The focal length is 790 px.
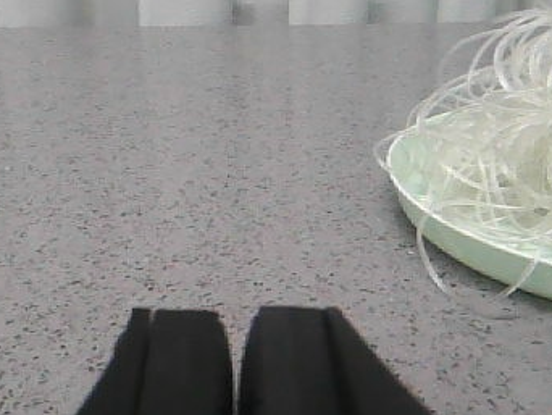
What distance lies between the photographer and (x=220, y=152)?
16.52 inches

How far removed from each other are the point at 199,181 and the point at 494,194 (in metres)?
0.141

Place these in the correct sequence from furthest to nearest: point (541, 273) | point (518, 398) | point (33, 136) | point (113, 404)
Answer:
1. point (33, 136)
2. point (541, 273)
3. point (518, 398)
4. point (113, 404)

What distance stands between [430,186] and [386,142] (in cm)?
10.0

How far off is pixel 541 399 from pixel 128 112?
0.313m

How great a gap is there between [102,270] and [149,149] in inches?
5.13

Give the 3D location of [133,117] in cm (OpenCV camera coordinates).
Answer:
(-8.6, -5.4, 47.0)

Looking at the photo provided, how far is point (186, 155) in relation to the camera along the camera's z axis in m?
0.415

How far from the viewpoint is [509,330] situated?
0.274m

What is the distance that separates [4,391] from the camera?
24.1 centimetres

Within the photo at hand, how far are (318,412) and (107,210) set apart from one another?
0.274m

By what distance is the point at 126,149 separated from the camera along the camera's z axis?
424 mm

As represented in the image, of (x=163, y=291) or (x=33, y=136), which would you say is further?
(x=33, y=136)

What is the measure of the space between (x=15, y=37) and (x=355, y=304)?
472 mm

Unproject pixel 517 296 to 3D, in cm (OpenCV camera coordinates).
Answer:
(8.7, 3.2, 29.5)

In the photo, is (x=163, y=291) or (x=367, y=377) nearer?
(x=367, y=377)

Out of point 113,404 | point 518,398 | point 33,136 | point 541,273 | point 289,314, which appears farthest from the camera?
point 33,136

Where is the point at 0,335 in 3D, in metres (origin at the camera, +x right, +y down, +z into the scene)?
(-0.093, 0.043, 0.267)

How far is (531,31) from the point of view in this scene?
0.349 meters

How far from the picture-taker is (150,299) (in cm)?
28.8

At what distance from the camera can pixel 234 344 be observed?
10.09 inches

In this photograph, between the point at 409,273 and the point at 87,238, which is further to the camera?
the point at 87,238

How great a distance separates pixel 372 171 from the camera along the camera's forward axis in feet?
1.299
